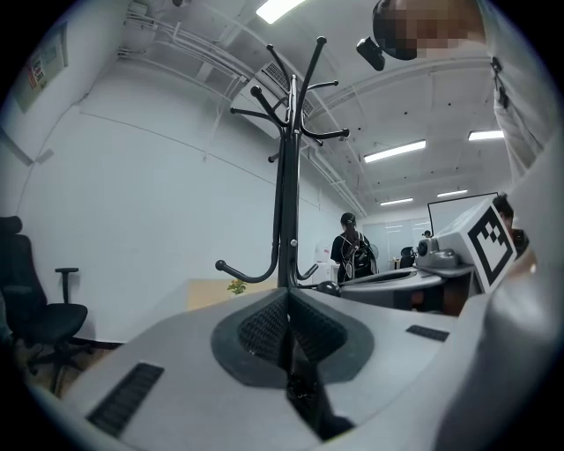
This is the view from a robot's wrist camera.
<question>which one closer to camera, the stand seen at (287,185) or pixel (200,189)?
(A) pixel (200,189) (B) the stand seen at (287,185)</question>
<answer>(B) the stand seen at (287,185)</answer>
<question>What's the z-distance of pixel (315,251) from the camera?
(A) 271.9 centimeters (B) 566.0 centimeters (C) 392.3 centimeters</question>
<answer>(A) 271.9 centimeters</answer>
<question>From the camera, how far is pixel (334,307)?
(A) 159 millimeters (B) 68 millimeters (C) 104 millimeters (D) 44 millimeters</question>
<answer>(B) 68 millimeters</answer>
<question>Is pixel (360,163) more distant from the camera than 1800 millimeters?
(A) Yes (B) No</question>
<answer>(A) Yes</answer>
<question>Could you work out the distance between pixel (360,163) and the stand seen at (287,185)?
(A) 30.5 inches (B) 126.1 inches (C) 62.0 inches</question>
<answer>(B) 126.1 inches</answer>
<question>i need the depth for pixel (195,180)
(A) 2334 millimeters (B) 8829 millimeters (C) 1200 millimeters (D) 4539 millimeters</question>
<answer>(C) 1200 millimeters</answer>
